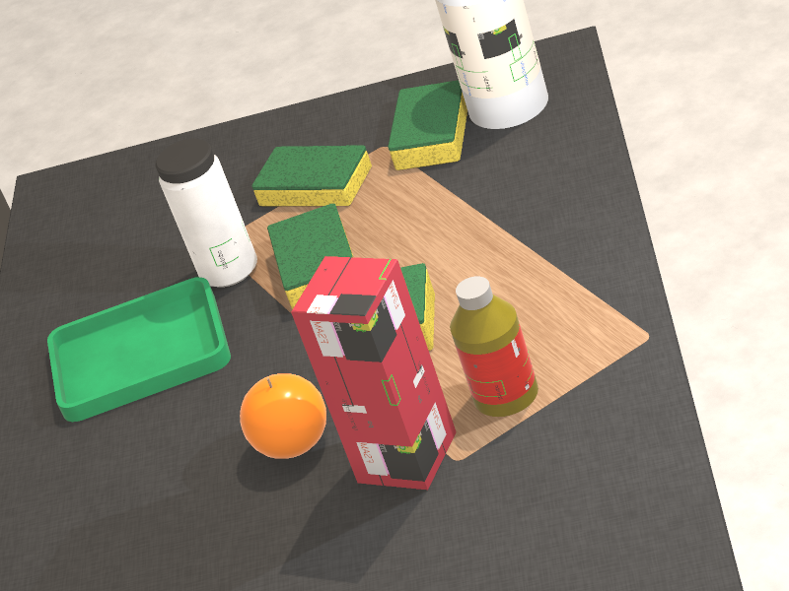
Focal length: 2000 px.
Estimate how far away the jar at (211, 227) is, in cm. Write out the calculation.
True span ~ 15.8 cm
Endpoints: (177, 141), (234, 284)
Span in the image = sqrt((234 - 177)**2 + (284 - 141)**2) = 154 px
Distance from the camera = focal length * true span / span in the image = 2000 * 15.8 / 154 = 205.2 cm
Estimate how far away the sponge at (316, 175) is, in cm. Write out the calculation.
True span ~ 11.6 cm
Endpoints: (257, 176), (366, 175)
Span in the image = sqrt((366 - 257)**2 + (176 - 175)**2) = 109 px
Distance from the camera = focal length * true span / span in the image = 2000 * 11.6 / 109 = 212.8 cm
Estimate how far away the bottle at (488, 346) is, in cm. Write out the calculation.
True span ~ 5.8 cm
Endpoints: (458, 356), (522, 335)
Span in the image = sqrt((522 - 458)**2 + (356 - 335)**2) = 67 px
Distance from the camera = focal length * true span / span in the image = 2000 * 5.8 / 67 = 173.1 cm
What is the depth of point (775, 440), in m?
2.53
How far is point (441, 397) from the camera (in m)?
1.74
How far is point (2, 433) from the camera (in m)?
1.95
